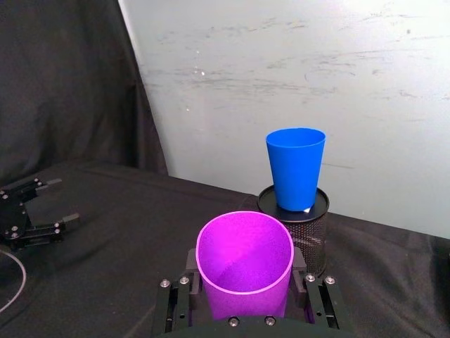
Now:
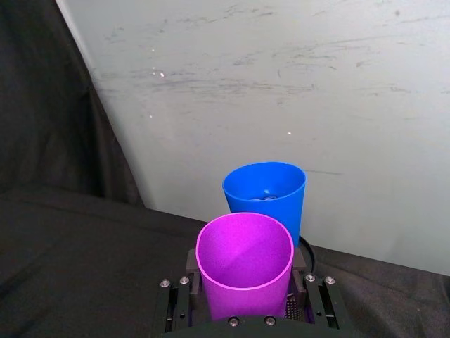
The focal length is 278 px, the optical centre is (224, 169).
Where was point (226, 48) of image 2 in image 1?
[262, 53]
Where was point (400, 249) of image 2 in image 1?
hidden
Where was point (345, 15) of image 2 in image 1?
[365, 31]
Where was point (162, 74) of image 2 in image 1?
[202, 73]
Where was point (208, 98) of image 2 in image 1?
[241, 95]
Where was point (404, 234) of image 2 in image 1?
[407, 225]
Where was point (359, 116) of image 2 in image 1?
[372, 116]
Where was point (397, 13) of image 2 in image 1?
[408, 31]
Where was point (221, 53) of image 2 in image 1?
[257, 57]
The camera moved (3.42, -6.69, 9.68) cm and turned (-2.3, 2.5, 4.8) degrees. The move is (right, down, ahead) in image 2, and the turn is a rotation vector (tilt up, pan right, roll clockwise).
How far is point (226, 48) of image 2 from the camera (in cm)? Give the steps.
Same point in image 1: (262, 53)
Lens distortion: small
Without the rotation = (262, 53) rotated by (2.3, -2.5, -4.8) degrees = (240, 38)
Shift in x = 240 - 226 = 14 px
Pixels from centre = 240 - 224 = 16 px
Depth = (focal length * move right - pixels from centre * move ahead) / shift = (278 * 3.42 - 16 * 9.68) / 14 = (950.76 - 154.88) / 14 = 795.88 / 14 = 56.8 cm
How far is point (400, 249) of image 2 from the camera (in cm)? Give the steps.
Same point in image 1: hidden, so can't triangulate
Depth ~ 61.8 cm
